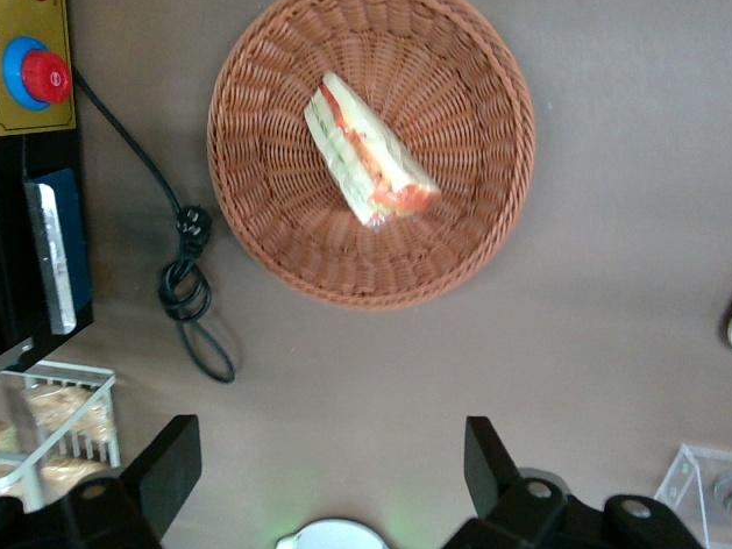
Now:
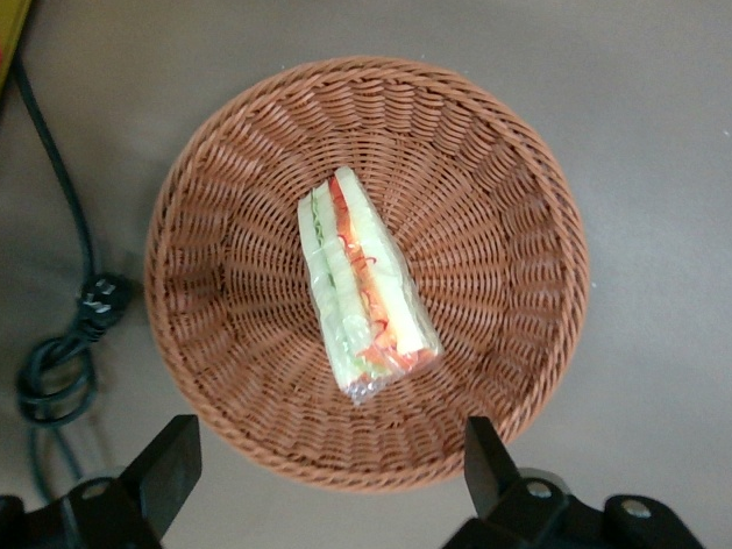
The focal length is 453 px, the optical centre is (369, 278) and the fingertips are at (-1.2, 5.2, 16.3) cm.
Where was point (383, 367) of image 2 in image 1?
[388, 204]
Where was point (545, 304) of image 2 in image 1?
[505, 133]
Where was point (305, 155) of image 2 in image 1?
[297, 72]
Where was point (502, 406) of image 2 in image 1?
[492, 218]
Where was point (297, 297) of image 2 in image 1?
[325, 183]
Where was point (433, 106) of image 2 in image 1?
[379, 2]
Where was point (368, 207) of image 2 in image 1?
[352, 98]
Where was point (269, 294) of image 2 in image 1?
[305, 187]
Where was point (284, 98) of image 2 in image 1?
[268, 34]
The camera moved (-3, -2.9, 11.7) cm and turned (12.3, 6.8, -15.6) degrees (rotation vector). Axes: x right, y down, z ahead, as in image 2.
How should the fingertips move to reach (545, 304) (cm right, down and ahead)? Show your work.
In image 1: (505, 133)
Lens distortion: small
Without the rotation = (505, 133) rotated by (-12.3, -6.8, 15.6) degrees = (464, 268)
Disparity in x = 464 − 545 = -81 px
Pixels from centre = 464 − 369 = 95 px
Depth = (focal length × move right − pixels from centre × move ahead) / disparity = (453 × (-3) − 95 × 11.7) / (-81) = (-1359 − 1111.5) / (-81) = -2470.5 / (-81) = 30.5 cm
Right of the camera = (x − centre x) × depth / focal length = (545 − 369) × 30.5 / 453 = 11.8 cm
Down from the camera = (y − centre y) × depth / focal length = (304 − 278) × 30.5 / 453 = 1.8 cm
Offset = (right, down, depth) − fingertips = (11.8, 1.8, 30.5) − (-1.2, 5.2, 16.3) = (13.0, -3.4, 14.2) cm
Would the fingertips close on that exact spot? no
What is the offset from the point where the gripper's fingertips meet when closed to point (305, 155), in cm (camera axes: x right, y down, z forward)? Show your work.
In image 1: (297, 72)
Lens distortion: small, but the point shifts too little to triangulate reliably
Estimated depth ≈ 32.6 cm
Right of the camera = (x − centre x) × depth / focal length = (305 − 369) × 32.6 / 453 = -4.6 cm
Down from the camera = (y − centre y) × depth / focal length = (155 − 278) × 32.6 / 453 = -8.9 cm
Offset = (right, down, depth) − fingertips = (-4.6, -8.9, 32.6) − (-1.2, 5.2, 16.3) = (-3.4, -14.1, 16.3) cm
Would the fingertips close on that exact spot? no
